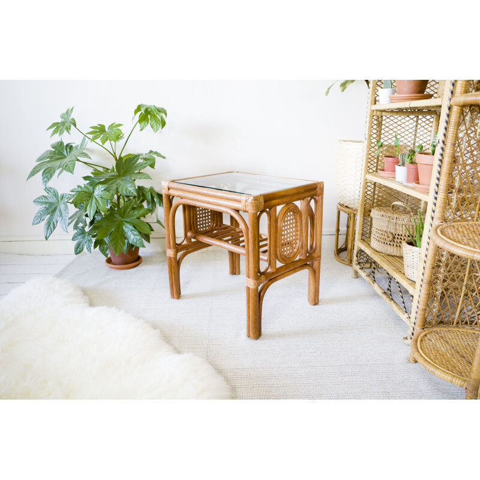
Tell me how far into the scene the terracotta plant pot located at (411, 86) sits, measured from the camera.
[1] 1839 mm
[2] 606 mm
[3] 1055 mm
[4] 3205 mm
[1] 1839 mm
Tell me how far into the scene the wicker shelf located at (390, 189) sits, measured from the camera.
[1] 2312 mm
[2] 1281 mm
[1] 2312 mm
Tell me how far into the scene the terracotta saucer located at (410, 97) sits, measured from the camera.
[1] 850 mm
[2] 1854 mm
[2] 1854 mm
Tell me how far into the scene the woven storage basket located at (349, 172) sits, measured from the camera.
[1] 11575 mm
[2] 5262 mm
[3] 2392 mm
[3] 2392 mm
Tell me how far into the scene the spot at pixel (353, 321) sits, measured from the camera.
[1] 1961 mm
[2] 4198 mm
[1] 1961 mm
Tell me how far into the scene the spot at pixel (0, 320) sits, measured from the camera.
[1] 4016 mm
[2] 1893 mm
[2] 1893 mm
